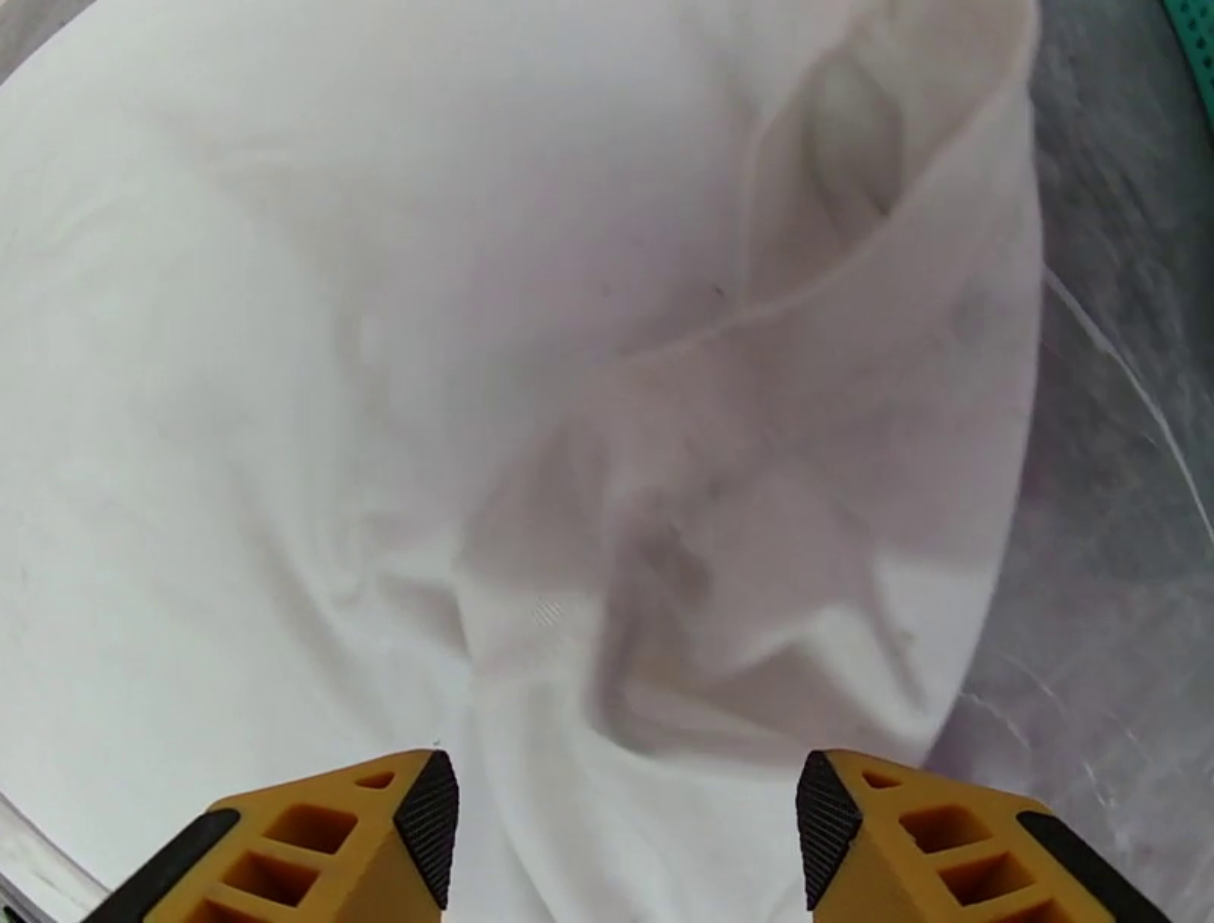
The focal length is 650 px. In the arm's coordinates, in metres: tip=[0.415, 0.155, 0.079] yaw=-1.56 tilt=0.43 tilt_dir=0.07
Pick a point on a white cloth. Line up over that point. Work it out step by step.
White cloth: at (524, 386)
Spot straight below the gripper: (643, 648)
Offset right in the image ≈ -0.028 m
Offset up in the image ≈ 0.065 m
Image right, in the arm's axes = (cos(yaw), sin(yaw)) = (cos(-1.56), sin(-1.56)) = (0.011, -1.000)
Image up, in the arm's axes = (-sin(yaw), cos(yaw)) = (1.000, 0.011)
Move = offset right · image right + offset up · image up = -0.028 · (0.011, -1.000) + 0.065 · (1.000, 0.011) = (0.065, 0.029) m
New position = tip + move = (0.415, 0.155) + (0.065, 0.029) = (0.480, 0.184) m
Length of the move = √(0.065² + 0.029²) = 0.071 m
Lined up before the move (within 0.02 m)? 0.071 ≥ 0.02, so no
